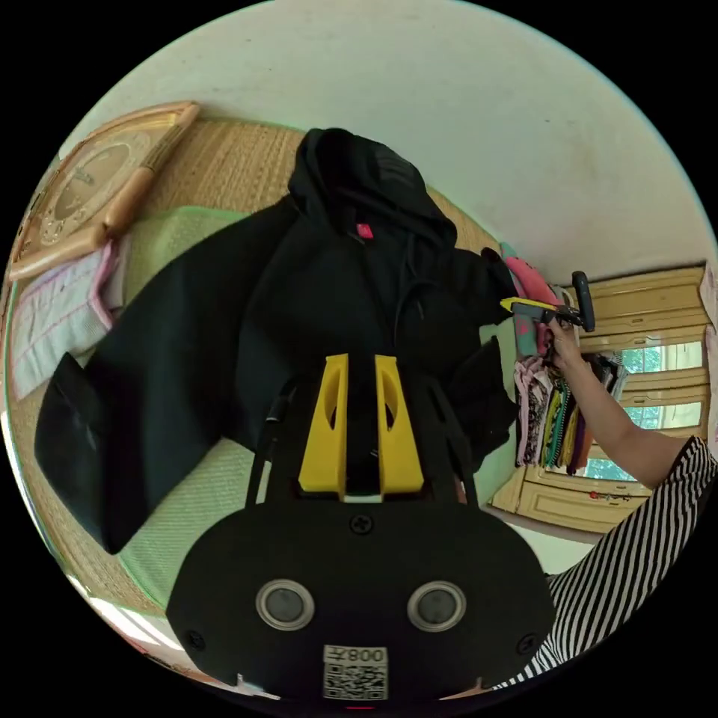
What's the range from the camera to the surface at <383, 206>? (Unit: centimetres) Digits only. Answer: 26.4
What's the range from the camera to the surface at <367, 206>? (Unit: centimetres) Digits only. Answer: 25.8
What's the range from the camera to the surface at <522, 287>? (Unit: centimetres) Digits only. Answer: 57.7
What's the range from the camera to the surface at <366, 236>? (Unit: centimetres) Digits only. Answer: 27.1
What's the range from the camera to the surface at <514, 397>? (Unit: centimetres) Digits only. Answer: 60.1
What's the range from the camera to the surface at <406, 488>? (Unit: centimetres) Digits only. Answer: 6.1
